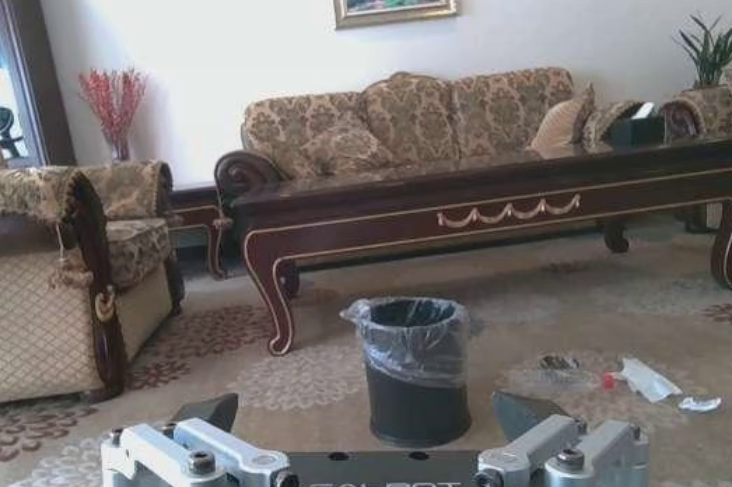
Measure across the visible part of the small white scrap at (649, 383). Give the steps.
Actual size ≈ 12.9 cm
Edges: (623, 366), (667, 396)
Size in the image = √((667 - 623)² + (396 - 366)²) = 53 px
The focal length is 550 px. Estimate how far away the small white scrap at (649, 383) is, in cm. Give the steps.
Distance from the camera = focal length × actual size / size in the image = 550 × 12.9 / 53 = 133.9 cm
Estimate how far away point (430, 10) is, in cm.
352.0
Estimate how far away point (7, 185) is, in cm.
130.0
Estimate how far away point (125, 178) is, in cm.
223.6
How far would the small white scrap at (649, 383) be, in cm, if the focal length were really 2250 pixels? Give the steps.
Distance from the camera = focal length × actual size / size in the image = 2250 × 12.9 / 53 = 547.6 cm
